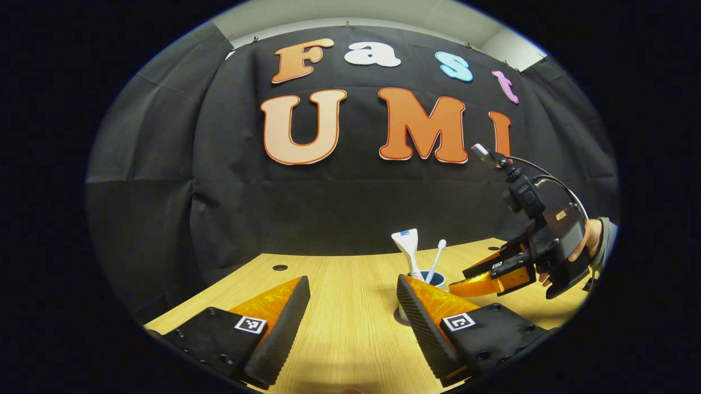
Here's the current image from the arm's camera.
Compared with the toothpaste at (407, 247), is the desk at (350, 286) farther from the camera?
yes

What's the distance between the desk at (350, 286) and the toothpaste at (407, 247)?
10.7 inches

Quick one: depth of the spot at pixel (353, 138)?
24.9 inches

I'd like the distance from the camera to the spot at pixel (299, 214).
26.1 inches

So how far away from us is the spot at pixel (426, 248) in this picture?
28.1 inches

